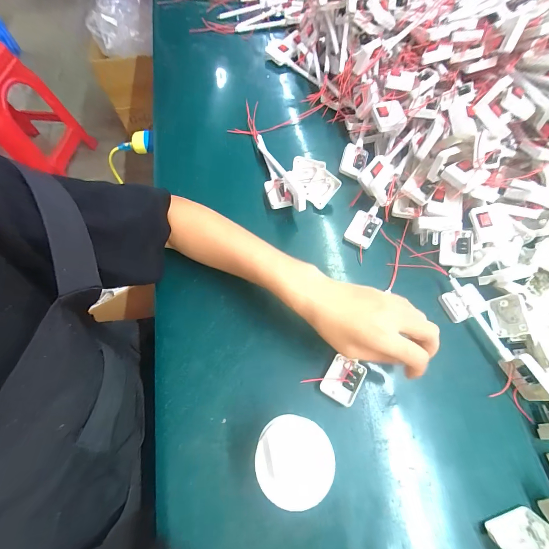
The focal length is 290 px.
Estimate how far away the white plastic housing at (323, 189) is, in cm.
41.0
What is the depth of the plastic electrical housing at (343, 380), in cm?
31.9
